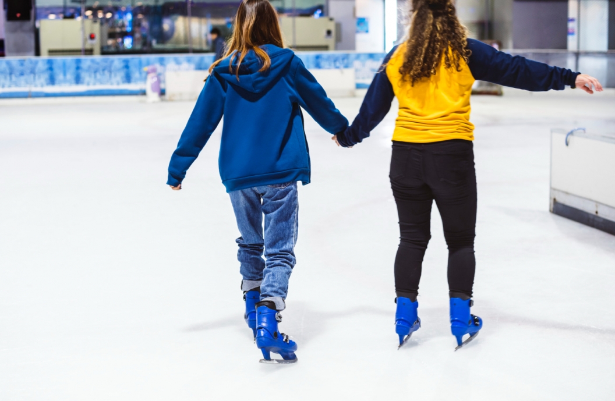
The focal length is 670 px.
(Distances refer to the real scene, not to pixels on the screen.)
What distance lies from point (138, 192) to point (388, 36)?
53.6ft

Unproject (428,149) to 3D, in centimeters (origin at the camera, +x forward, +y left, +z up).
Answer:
(234, -42, 18)

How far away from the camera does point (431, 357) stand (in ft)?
8.14

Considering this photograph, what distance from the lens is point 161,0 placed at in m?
20.1

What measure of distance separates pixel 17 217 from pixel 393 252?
9.19 feet

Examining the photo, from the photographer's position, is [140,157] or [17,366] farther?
[140,157]

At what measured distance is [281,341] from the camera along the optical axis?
2410 millimetres

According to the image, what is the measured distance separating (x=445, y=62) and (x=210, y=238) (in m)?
2.36

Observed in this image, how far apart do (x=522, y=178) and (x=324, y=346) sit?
3986 millimetres

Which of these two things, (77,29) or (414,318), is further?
(77,29)

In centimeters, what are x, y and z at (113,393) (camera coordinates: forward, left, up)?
(224, 65, -64)

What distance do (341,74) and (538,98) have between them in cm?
442

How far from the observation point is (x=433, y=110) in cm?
233

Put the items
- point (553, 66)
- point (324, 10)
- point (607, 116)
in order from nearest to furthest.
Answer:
point (553, 66) < point (607, 116) < point (324, 10)

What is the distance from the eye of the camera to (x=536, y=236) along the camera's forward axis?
14.0ft

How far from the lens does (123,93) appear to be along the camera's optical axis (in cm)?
1584

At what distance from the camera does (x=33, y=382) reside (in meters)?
2.34

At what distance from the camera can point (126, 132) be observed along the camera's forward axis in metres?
9.74

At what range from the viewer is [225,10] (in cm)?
2048

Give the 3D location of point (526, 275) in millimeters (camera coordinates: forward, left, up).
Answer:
(3484, -1132, -388)

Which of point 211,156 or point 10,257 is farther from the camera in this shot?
point 211,156

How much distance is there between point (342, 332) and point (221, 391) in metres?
0.69

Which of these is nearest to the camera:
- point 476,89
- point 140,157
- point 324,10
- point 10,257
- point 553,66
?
point 553,66
